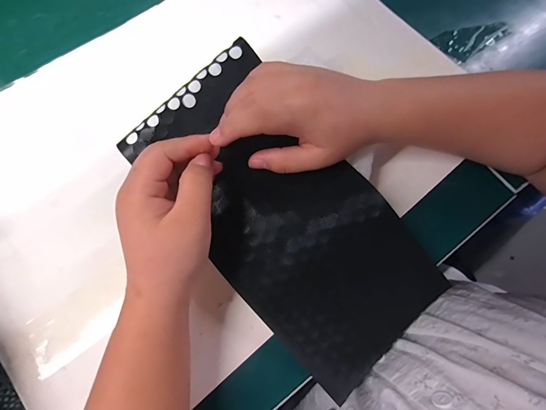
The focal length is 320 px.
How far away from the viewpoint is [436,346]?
25.6 cm

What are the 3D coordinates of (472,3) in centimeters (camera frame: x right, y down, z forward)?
(23.3, -23.4, 36.4)

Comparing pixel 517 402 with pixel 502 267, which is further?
pixel 502 267

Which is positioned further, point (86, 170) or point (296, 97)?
point (86, 170)

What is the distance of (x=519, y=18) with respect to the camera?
1.170 ft

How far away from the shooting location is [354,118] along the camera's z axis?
22.3 cm

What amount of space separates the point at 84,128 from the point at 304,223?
0.254 metres

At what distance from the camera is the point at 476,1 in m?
0.366

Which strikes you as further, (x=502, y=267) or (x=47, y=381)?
(x=502, y=267)

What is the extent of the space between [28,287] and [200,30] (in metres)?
0.304

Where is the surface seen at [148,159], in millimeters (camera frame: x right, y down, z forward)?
(-78, -29, 198)

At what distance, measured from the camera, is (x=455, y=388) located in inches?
8.71

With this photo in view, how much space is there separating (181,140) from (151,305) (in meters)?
0.105

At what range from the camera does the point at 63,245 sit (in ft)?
0.910

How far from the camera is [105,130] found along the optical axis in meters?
0.324

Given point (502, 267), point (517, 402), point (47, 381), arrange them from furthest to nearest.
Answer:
point (502, 267) → point (47, 381) → point (517, 402)

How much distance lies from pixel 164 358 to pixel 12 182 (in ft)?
0.786

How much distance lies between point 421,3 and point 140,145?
0.349 m

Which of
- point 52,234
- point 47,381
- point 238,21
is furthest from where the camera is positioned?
point 238,21

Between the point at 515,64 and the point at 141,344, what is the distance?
17.39 inches

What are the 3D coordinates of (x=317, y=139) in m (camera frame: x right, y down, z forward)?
(0.031, -0.047, 0.223)

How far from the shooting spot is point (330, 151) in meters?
0.230

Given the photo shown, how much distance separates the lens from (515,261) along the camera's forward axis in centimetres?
99.5
